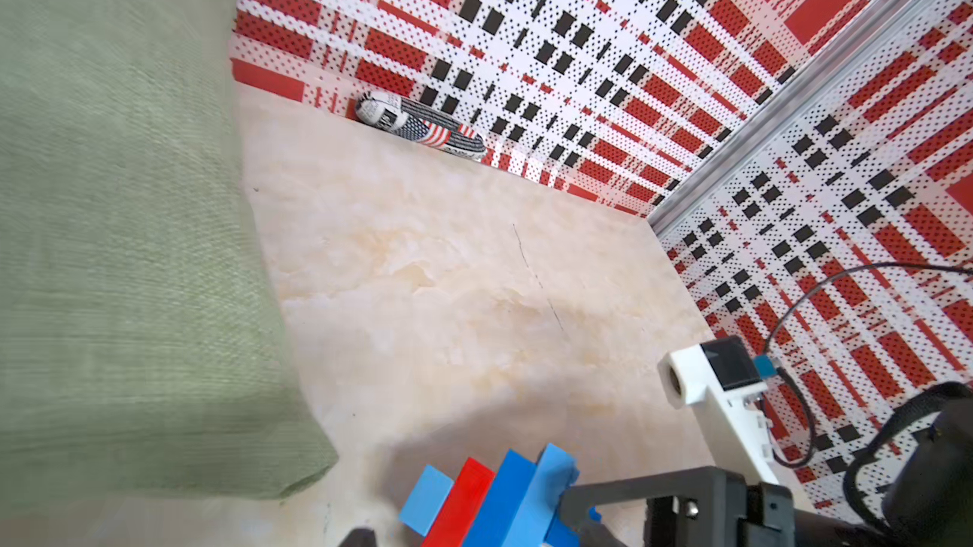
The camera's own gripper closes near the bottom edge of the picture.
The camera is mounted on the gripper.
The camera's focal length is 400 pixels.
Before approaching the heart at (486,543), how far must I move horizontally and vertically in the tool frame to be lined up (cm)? 0.5 to the right; 11.1 down
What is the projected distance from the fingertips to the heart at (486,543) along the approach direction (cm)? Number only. 8.0
